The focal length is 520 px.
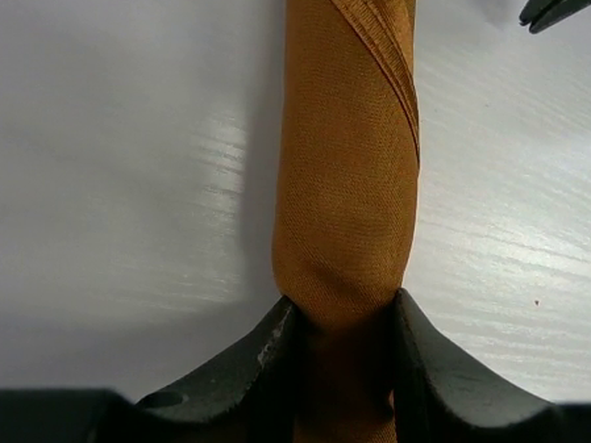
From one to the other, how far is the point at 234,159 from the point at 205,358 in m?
0.06

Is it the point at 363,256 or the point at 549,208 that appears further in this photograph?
the point at 549,208

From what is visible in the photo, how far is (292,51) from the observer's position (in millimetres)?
137

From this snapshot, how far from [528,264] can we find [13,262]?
0.549 ft

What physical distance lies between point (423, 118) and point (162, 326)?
0.10 meters

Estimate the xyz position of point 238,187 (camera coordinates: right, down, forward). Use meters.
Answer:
(-0.015, -0.009, 0.146)

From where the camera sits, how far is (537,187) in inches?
7.50

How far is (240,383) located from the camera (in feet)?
0.28

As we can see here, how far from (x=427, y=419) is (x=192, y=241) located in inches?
3.51

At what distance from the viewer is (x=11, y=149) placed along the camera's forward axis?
0.413 ft

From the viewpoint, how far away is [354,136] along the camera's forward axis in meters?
0.13

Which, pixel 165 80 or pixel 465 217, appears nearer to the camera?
pixel 165 80

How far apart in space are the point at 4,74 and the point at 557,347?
204mm

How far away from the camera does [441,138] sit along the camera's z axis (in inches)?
6.80

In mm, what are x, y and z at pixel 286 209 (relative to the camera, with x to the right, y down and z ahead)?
(-2, -3, 134)

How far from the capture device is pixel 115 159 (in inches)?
5.29

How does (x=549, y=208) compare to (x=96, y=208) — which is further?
(x=549, y=208)

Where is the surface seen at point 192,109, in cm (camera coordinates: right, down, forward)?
(-2.7, -3.0, 14.1)

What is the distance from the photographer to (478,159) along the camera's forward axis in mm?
179

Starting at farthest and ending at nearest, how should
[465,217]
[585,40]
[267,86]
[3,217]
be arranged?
[585,40]
[465,217]
[267,86]
[3,217]

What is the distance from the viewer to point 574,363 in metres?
0.20

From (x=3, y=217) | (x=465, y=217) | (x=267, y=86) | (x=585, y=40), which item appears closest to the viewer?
(x=3, y=217)
